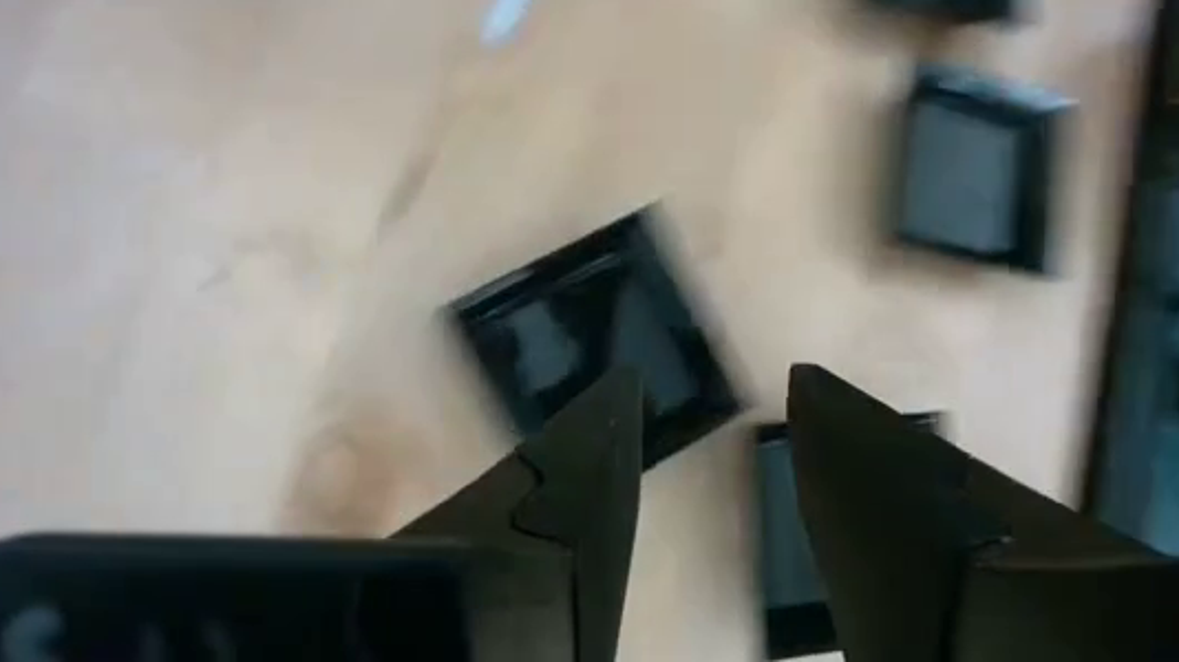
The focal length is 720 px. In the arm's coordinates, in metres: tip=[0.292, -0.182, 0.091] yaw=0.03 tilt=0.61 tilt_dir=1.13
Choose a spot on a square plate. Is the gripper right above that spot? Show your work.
Square plate: pixel (592, 336)
Going straight down, the gripper lands at: (559, 401)
Offset right in the image ~ 0.008 m
Offset up in the image ~ 0.018 m
Image right, in the arm's axes = (cos(yaw), sin(yaw)) = (cos(0.03), sin(0.03)) = (1.000, 0.030)
Image up, in the arm's axes = (-sin(yaw), cos(yaw)) = (-0.030, 1.000)
Move = offset right * image right + offset up * image up = 0.008 * (1.000, 0.030) + 0.018 * (-0.030, 1.000) = (0.007, 0.018) m
Goal = tip + move = (0.292, -0.182) + (0.007, 0.018) = (0.299, -0.164) m
Length of the move = sqrt(0.007**2 + 0.018**2) = 0.019 m
Lined up (within 0.02 m)? 0.019 < 0.02, so yes
